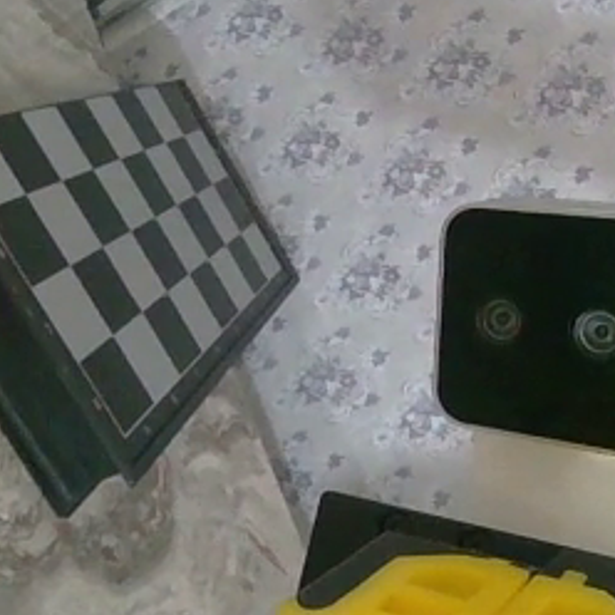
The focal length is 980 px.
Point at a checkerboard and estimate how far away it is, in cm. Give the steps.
Pixel: (112, 212)
Edges: (47, 108), (200, 395)
Apparent size = √((200 - 47)² + (395 - 108)²) = 325 px
Physical size ≈ 17.7 cm
Distance from the camera = focal length · physical size / apparent size = 980 · 17.7 / 325 = 53.4 cm
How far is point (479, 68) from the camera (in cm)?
73.0
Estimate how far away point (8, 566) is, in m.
0.408
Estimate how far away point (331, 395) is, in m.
0.761
